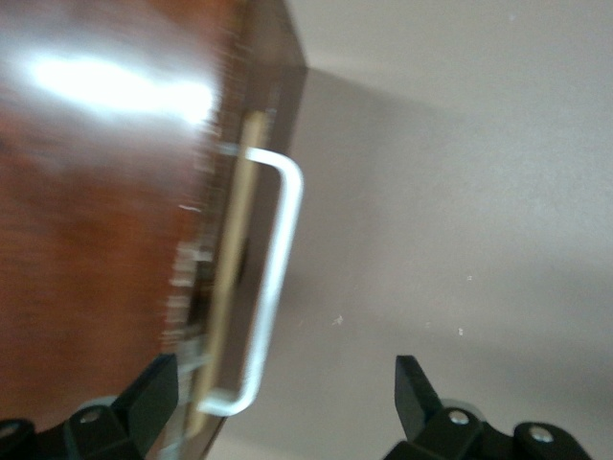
What move in the gripper's own frame would carry the fingertips to the handle at x=274, y=278?
a) 10 millimetres to the left, 31 millimetres down, 57 millimetres forward
b) 10 millimetres to the left, 31 millimetres up, 57 millimetres forward
b)
